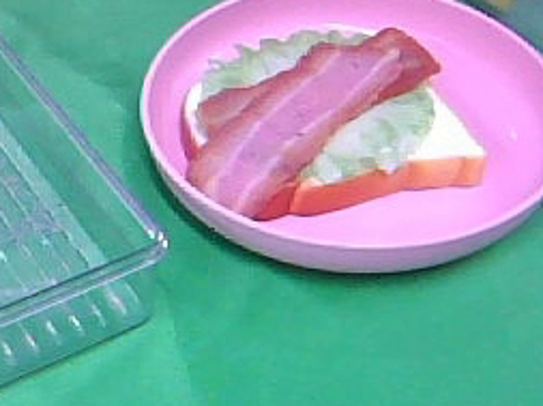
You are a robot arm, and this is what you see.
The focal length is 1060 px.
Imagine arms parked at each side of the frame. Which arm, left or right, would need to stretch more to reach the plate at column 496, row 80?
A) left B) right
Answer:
A
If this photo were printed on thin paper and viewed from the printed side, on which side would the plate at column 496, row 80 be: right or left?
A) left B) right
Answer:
B
